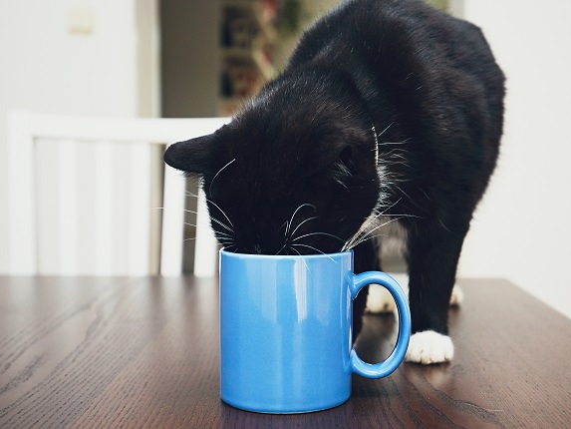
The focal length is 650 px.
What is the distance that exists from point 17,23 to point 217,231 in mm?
1941

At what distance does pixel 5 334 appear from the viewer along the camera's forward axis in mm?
673

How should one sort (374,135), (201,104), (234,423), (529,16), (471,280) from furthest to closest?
(201,104)
(529,16)
(471,280)
(374,135)
(234,423)

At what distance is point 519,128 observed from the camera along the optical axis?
1.95 meters

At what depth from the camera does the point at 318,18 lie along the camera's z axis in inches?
32.1

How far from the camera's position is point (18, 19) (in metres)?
2.20

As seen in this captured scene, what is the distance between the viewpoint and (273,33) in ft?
18.2

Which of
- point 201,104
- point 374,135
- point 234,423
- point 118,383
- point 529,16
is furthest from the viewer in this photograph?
point 201,104

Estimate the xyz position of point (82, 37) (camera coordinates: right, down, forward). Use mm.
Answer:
(-696, -606, 2212)

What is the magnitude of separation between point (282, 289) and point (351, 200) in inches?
7.1

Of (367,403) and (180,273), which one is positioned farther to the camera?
(180,273)

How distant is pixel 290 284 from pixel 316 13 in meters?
0.54

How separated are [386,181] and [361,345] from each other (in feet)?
0.55

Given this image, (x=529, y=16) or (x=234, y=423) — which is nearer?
(x=234, y=423)

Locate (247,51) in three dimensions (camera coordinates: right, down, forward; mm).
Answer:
(-266, -1143, 4538)

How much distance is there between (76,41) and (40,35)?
12 cm

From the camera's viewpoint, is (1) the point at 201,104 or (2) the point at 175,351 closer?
(2) the point at 175,351

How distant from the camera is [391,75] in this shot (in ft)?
2.29

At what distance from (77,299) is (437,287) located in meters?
0.47

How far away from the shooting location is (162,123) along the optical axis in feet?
3.98

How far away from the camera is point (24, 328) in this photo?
2.30 feet

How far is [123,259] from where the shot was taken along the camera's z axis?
231 centimetres

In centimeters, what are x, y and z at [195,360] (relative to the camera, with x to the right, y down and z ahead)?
(-8, 13, 59)
